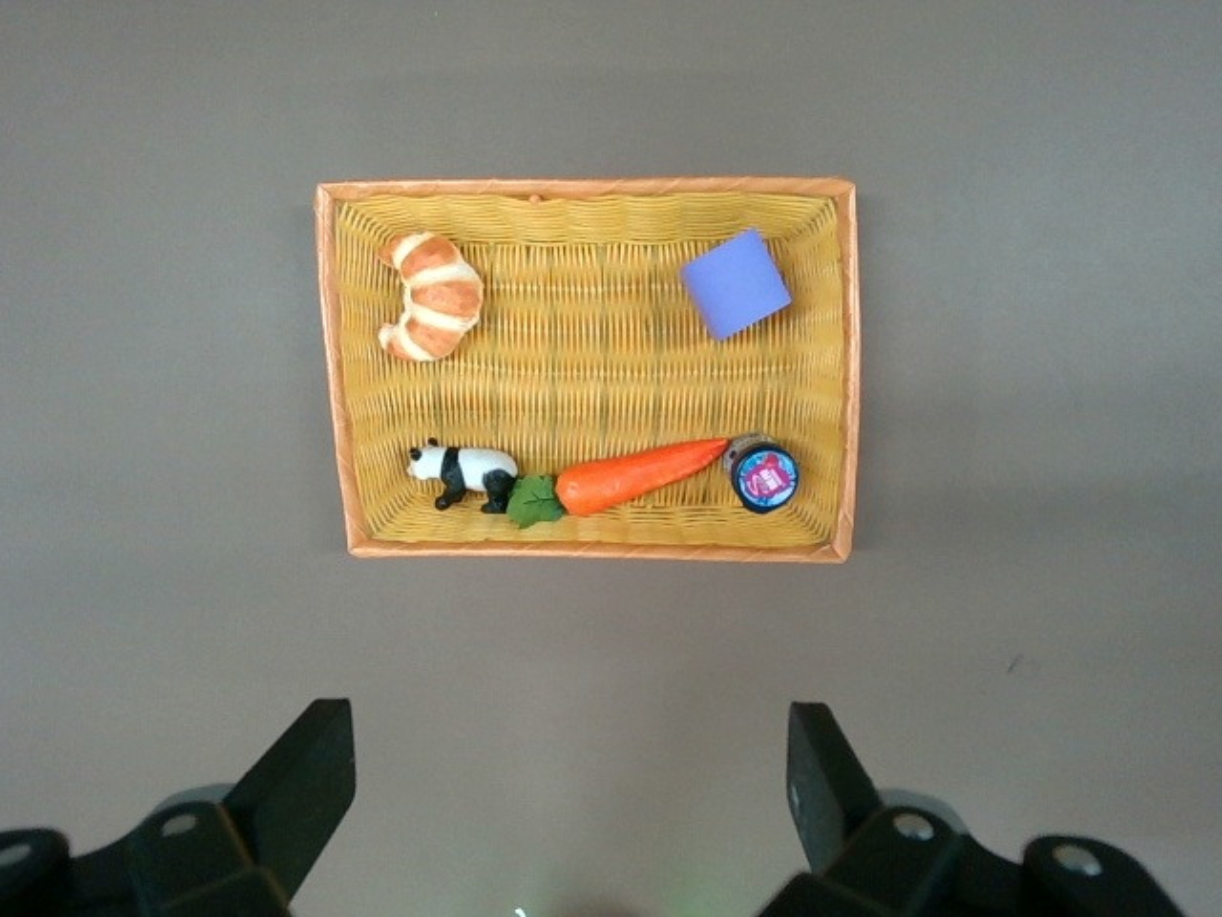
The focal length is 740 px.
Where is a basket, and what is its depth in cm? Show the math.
Location: (592, 362)
Edges: (329, 369), (858, 369)
Apparent size = 858 - 329 = 529 px
Real size ≈ 39.8 cm
Depth = focal length · real size / apparent size = 740 · 39.8 / 529 = 55.7 cm
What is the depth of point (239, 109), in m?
0.594
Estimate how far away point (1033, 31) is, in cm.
56.3
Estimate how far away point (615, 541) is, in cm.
58.5
